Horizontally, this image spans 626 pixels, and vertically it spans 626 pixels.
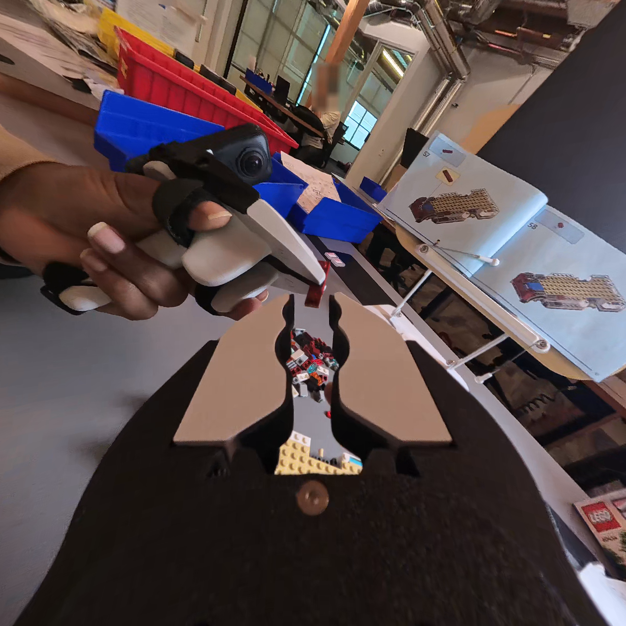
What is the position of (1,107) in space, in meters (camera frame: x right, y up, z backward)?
(-0.449, 0.296, -0.379)

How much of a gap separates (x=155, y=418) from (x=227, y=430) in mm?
20

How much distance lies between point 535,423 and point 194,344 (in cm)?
269.2

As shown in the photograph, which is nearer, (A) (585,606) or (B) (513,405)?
(A) (585,606)

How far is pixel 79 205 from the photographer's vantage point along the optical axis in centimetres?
14.3

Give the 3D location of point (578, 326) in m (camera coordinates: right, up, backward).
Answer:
(0.321, -0.017, -0.318)

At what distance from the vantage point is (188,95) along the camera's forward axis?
0.579m

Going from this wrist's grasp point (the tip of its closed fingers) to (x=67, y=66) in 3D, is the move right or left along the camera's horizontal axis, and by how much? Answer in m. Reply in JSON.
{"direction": "left", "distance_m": 0.518}

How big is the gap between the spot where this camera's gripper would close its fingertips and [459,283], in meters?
0.302

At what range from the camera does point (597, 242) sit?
1.031ft

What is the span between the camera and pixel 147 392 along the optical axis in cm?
20.7

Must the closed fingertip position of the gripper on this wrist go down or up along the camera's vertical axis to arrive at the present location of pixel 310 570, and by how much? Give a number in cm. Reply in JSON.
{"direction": "down", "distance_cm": 4.8}

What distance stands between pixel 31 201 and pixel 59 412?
13.0cm

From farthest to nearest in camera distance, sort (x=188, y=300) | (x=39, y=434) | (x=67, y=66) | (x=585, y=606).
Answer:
(x=67, y=66)
(x=188, y=300)
(x=39, y=434)
(x=585, y=606)

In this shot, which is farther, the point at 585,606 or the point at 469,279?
the point at 469,279

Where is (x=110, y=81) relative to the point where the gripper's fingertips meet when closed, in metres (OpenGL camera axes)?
(-0.484, 0.547, -0.485)

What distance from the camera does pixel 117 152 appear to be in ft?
1.199

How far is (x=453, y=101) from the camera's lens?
430.8cm

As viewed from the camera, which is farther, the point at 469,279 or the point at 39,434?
the point at 469,279

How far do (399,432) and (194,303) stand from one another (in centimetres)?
28.5

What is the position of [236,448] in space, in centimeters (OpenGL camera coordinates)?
(-1.8, -3.2, -6.3)

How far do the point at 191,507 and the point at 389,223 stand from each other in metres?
2.018

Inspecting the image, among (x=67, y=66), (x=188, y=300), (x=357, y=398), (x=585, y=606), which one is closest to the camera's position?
(x=585, y=606)

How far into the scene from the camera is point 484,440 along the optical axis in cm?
6.3

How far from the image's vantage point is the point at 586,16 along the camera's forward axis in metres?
2.228

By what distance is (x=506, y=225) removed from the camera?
340 millimetres

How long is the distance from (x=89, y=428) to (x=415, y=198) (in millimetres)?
453
